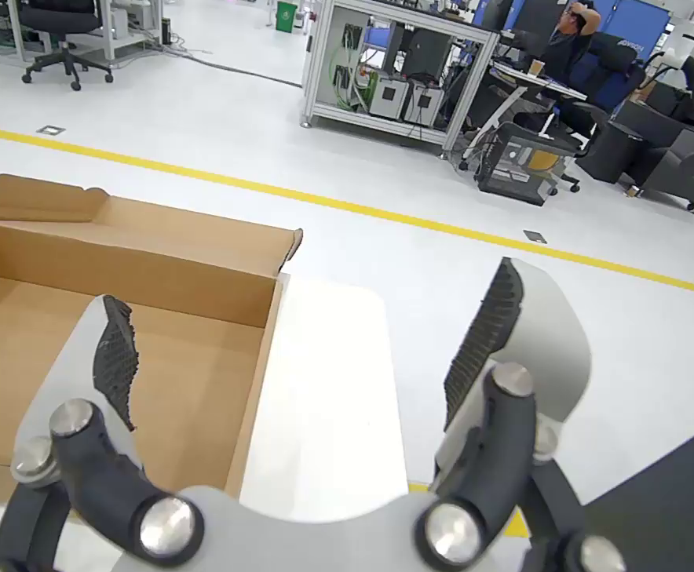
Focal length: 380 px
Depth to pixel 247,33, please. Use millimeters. 4692 mm
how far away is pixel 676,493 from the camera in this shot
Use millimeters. 661 mm
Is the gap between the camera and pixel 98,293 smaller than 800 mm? yes
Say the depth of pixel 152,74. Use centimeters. 300.4 cm
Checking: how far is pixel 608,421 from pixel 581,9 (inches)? 123.9 in
